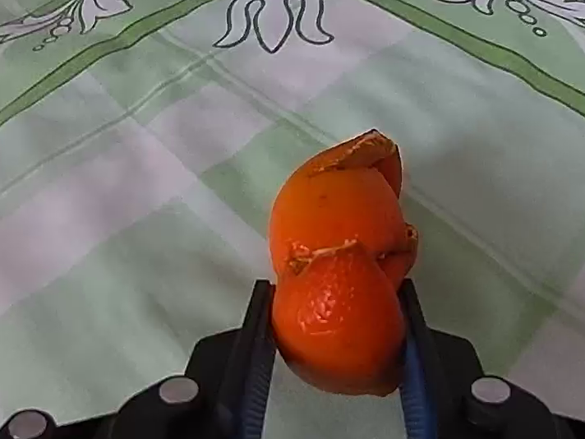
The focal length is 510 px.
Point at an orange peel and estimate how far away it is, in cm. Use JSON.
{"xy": [332, 208], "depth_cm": 11.4}
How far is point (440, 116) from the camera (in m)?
0.194
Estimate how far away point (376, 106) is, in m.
0.199
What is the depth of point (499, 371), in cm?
12.7
